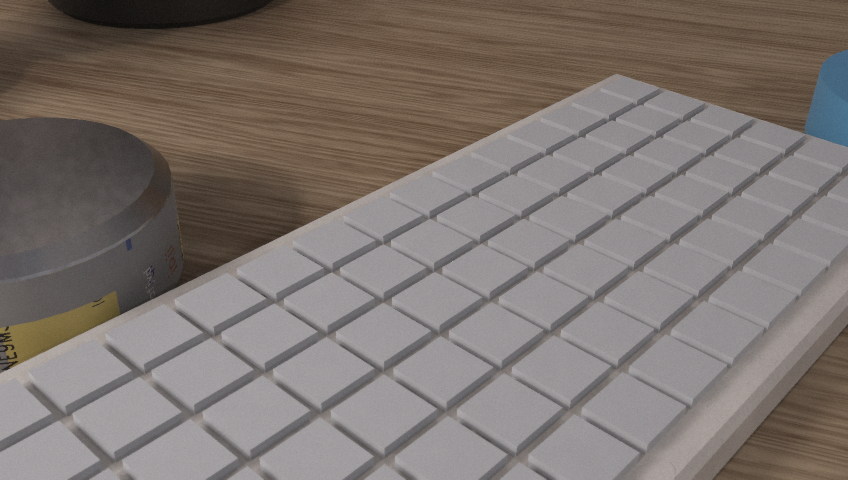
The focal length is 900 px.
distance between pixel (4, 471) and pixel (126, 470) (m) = 0.02
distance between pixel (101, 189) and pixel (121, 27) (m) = 0.23
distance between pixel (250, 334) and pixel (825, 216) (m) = 0.17
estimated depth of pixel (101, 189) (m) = 0.23
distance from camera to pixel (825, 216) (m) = 0.27
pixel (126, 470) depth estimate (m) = 0.18
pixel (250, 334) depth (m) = 0.21
